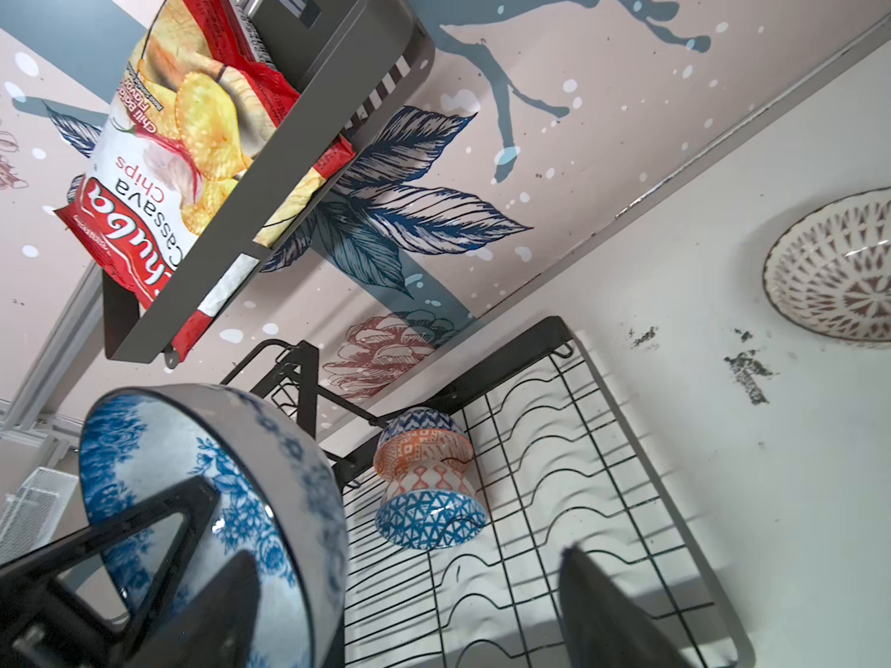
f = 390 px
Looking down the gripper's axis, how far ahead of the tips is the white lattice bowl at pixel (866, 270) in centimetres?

22.3

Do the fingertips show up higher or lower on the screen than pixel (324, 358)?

lower

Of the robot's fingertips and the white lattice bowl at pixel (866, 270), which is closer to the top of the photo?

the white lattice bowl at pixel (866, 270)

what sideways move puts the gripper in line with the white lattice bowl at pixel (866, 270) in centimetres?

35.1 to the right

